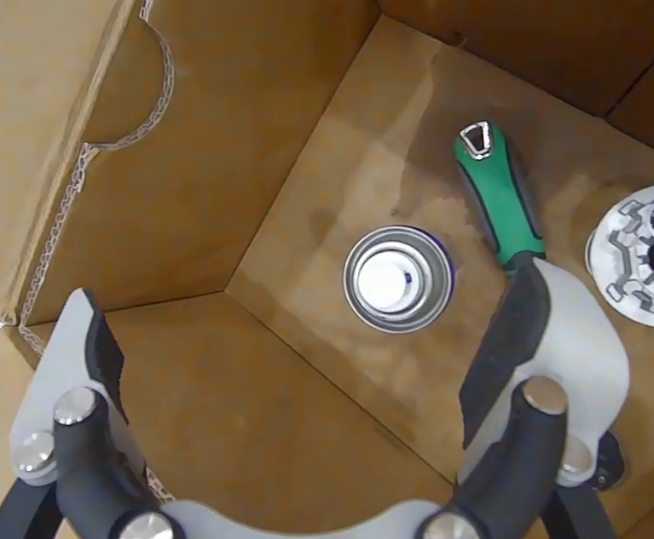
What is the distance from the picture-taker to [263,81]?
206 mm

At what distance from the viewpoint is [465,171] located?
0.221 m

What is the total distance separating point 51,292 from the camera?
0.177 meters

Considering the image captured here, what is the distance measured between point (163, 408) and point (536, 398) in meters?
0.162

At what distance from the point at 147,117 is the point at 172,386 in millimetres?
124

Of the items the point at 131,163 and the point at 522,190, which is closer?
the point at 131,163

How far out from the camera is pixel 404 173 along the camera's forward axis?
0.255 meters

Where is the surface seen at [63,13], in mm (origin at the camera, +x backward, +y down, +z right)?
(-129, -85, -89)

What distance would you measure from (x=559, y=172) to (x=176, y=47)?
202 mm

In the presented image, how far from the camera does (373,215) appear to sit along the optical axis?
0.266 meters

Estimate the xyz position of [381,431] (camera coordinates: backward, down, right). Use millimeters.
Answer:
(-264, 104, 34)

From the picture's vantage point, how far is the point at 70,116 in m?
0.144

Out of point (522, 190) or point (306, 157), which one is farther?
point (306, 157)

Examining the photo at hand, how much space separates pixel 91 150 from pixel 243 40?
82 mm

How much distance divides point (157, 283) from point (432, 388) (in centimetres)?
17.8

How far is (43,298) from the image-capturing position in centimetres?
17.5

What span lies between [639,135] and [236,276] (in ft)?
0.863

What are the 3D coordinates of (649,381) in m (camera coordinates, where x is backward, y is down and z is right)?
(-0.214, 0.061, 0.170)

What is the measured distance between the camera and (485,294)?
0.797 feet

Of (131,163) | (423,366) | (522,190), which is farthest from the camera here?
(423,366)

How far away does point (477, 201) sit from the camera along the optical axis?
224mm

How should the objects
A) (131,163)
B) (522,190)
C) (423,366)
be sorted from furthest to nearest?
(423,366)
(522,190)
(131,163)

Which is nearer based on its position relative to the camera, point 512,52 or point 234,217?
point 512,52
